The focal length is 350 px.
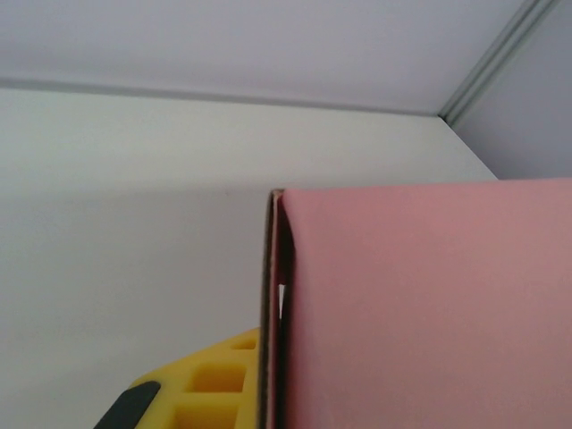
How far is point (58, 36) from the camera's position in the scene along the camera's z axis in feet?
1.281

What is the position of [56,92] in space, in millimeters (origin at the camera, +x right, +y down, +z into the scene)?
(-261, -141, 401)

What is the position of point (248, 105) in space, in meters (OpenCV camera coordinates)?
(-0.050, -0.160, 0.513)

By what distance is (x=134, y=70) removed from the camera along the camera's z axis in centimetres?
45.1

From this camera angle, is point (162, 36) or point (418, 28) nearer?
point (162, 36)

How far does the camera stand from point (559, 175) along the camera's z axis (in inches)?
23.52

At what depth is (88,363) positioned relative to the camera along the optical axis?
240mm

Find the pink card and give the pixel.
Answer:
(420, 305)

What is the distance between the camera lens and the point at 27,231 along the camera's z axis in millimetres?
284

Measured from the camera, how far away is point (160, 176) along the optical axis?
369mm

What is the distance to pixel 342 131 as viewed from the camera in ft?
1.812

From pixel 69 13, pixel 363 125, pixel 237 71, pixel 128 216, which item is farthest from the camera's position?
pixel 363 125

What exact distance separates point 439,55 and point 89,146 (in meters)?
0.604

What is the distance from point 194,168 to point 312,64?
0.933 ft

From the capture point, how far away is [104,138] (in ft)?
1.231

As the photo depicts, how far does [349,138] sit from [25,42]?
0.426m

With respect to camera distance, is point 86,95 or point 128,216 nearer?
point 128,216

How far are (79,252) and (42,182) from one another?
3.31 inches
